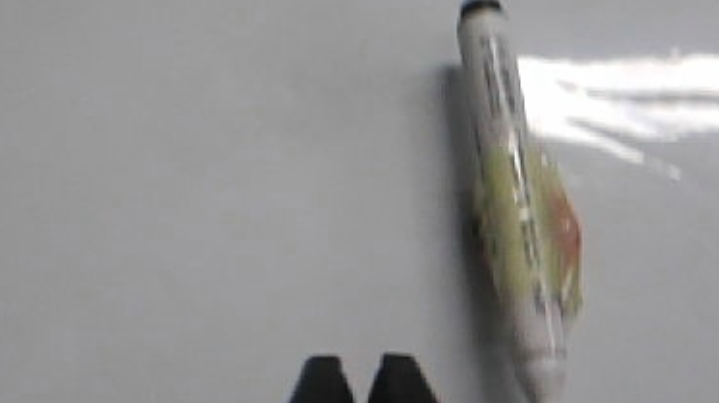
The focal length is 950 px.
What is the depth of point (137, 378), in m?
0.266
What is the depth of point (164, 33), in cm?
31.0
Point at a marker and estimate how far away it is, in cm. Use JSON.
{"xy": [527, 222], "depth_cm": 25.7}
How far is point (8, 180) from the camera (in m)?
0.290
